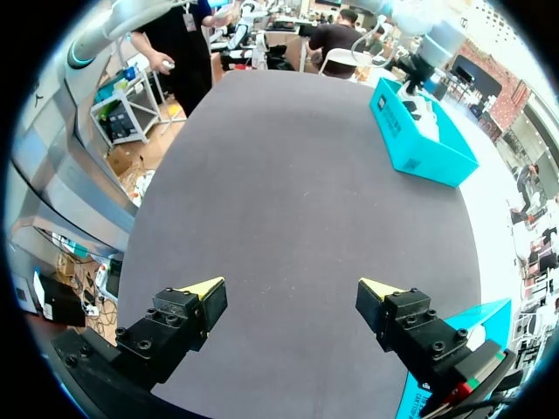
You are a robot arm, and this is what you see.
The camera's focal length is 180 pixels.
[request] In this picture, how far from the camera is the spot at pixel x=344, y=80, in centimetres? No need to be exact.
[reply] 70 cm
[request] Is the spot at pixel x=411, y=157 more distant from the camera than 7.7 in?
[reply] Yes
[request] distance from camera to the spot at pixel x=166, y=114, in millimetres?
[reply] 1668 mm
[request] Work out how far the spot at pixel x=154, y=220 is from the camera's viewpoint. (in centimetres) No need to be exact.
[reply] 33 cm
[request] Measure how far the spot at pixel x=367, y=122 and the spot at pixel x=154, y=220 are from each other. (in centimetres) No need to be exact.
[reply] 68 cm
